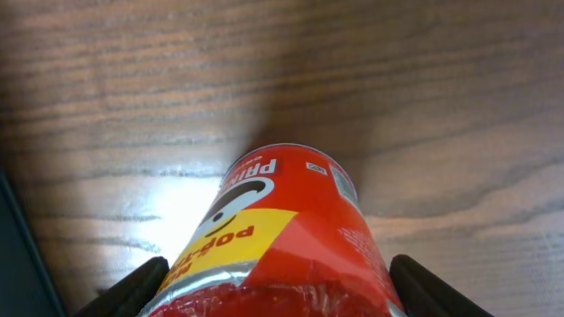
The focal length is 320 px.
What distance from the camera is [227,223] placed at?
0.08 m

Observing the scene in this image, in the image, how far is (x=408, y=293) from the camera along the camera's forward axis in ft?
0.25

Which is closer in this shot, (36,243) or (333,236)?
(333,236)

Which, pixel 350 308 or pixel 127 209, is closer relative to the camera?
pixel 350 308

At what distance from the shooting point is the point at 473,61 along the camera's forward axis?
137mm

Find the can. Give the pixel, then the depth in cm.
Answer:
(277, 236), 7.1 cm

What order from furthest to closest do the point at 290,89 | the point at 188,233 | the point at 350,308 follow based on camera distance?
the point at 188,233 > the point at 290,89 > the point at 350,308

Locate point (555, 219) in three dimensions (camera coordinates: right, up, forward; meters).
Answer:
(0.131, -0.029, 0.156)

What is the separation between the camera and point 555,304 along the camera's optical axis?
169 millimetres

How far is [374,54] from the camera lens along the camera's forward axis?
13.7 cm

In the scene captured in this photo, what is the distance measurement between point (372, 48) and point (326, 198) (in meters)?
0.08

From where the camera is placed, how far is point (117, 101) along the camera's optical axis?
14.6cm

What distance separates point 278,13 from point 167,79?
56mm

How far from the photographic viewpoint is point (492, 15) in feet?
0.43

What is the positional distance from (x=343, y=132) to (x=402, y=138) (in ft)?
0.09

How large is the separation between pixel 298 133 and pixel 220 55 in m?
0.05

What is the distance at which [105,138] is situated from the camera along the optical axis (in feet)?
0.50

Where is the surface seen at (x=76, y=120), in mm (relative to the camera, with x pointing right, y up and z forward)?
(-97, 18, 149)
